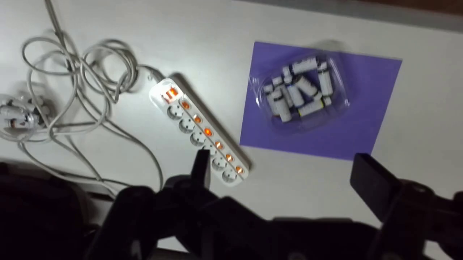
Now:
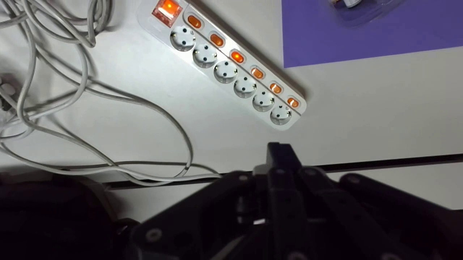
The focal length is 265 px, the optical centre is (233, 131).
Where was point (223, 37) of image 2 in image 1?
[201, 118]
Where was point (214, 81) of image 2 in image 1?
[190, 142]
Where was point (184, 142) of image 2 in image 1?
[158, 176]
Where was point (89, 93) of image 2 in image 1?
[101, 127]
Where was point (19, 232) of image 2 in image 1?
[14, 214]
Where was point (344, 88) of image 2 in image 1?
[277, 168]
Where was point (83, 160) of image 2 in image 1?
[79, 171]
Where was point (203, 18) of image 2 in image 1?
[191, 104]
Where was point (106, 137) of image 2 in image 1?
[102, 159]
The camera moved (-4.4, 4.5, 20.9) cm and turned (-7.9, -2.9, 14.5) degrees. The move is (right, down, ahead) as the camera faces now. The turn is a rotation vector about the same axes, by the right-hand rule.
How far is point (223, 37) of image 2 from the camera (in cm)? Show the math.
Same point in image 1: (201, 118)
Lens distortion: small
With the camera's turn undone = (201, 118) rotated by (7.9, 2.9, -14.5) degrees = (207, 88)
Disparity in y = 88 - 37 = 51 px
Pixels from centre = 88 - 131 = -43 px
Depth = (focal length * move down - pixels from centre * move ahead) / disparity = (265 * 4.5 - (-43) * 20.9) / 51 = (1192.5 - (-898.7)) / 51 = 2091.2 / 51 = 41.0 cm
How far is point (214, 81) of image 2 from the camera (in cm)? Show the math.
Same point in image 1: (190, 142)
Lens distortion: small
With the camera's turn undone = (190, 142) rotated by (7.9, 2.9, -14.5) degrees = (203, 115)
Disparity in y = 115 - 81 = 34 px
Pixels from centre = 115 - 131 = -16 px
Depth = (focal length * move down - pixels from centre * move ahead) / disparity = (265 * 4.5 - (-16) * 20.9) / 34 = (1192.5 - (-334.4)) / 34 = 1526.9 / 34 = 44.9 cm
